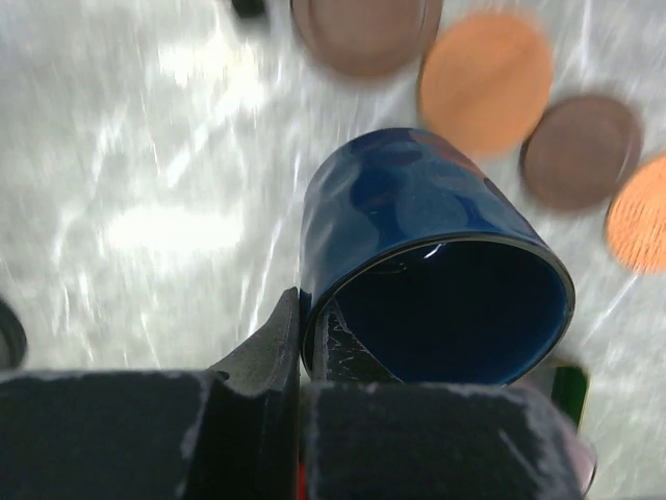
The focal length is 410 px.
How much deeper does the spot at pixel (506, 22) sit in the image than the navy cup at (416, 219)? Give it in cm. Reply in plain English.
Looks like 13.2 centimeters.

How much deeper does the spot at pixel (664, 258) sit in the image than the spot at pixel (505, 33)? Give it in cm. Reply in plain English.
Looks like 7.8 centimeters.

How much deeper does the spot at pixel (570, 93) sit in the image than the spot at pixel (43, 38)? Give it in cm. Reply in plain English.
Looks like 4.3 centimeters.

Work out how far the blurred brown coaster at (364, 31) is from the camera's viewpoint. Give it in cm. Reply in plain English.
24.3 centimeters, roughly.

